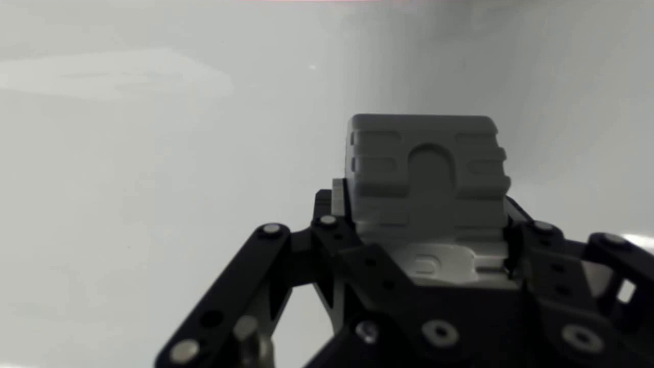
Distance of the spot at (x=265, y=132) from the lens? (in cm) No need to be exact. About 32 cm
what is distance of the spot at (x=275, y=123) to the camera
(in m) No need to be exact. About 0.32 m
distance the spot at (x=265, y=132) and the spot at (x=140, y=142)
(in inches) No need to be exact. About 5 in
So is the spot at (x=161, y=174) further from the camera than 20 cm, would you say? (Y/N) Y
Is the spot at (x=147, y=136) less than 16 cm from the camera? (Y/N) N
